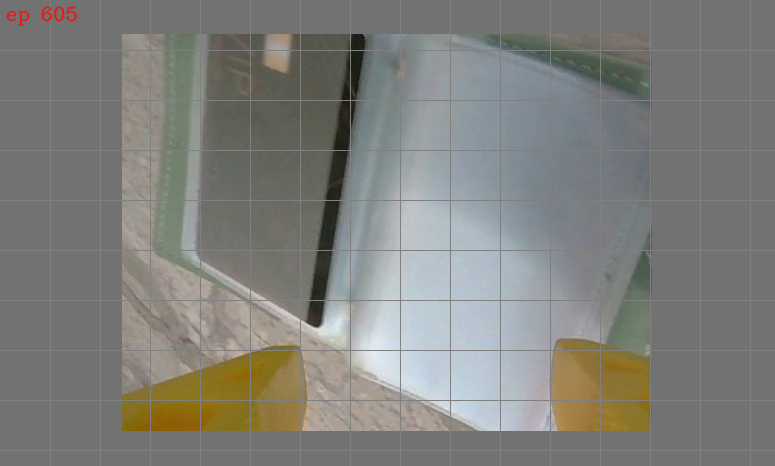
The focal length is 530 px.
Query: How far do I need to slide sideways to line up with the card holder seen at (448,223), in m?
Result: Roughly 0.006 m right.
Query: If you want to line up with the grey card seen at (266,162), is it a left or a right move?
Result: My answer: left.
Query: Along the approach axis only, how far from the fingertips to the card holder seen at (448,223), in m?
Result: About 0.047 m, forward only.
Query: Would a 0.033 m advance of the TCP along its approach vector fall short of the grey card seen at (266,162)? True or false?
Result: true
